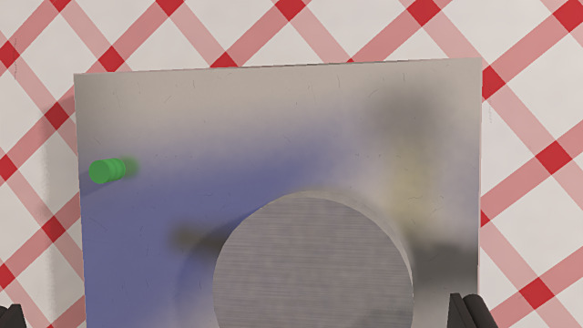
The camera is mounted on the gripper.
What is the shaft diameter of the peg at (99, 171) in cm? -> 0.6 cm
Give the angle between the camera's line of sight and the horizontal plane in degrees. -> 77 deg
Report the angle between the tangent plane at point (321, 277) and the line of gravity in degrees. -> 90 deg
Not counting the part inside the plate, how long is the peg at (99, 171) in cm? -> 0.8 cm
